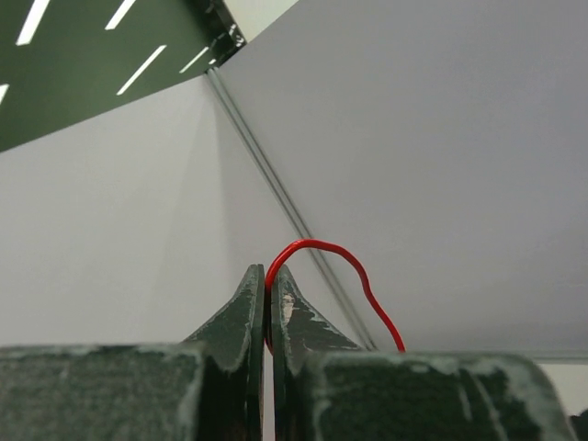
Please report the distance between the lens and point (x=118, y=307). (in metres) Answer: 0.744 metres
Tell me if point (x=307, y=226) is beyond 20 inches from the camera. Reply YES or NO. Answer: YES
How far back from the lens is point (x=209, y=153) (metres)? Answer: 1.009 metres
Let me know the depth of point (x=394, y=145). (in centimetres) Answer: 89.7 centimetres
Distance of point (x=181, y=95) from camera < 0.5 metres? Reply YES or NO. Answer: NO
